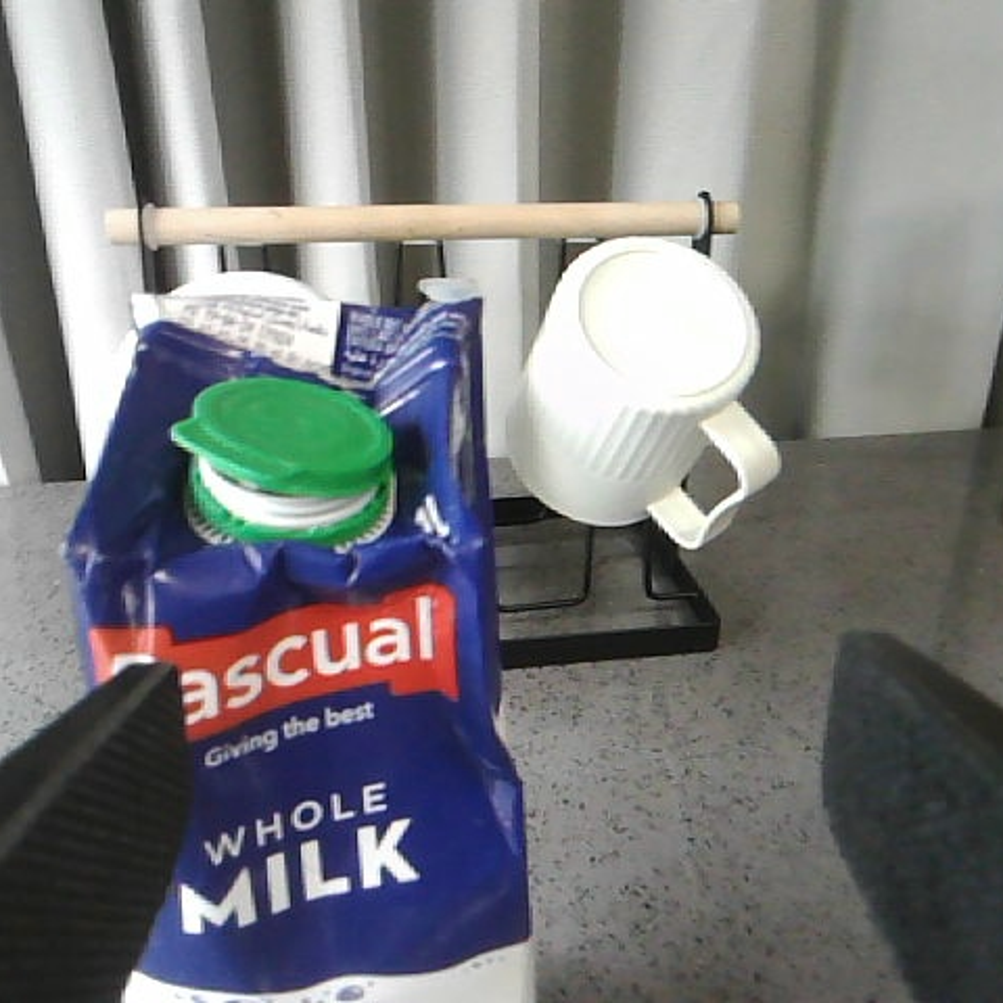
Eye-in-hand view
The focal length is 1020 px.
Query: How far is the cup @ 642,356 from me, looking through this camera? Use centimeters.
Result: About 35.2 cm.
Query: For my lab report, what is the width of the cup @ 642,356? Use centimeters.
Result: About 8.6 cm.
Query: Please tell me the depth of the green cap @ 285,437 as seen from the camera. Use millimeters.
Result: About 150 mm.
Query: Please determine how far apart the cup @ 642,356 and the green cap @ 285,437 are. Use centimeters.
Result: About 21.8 cm.
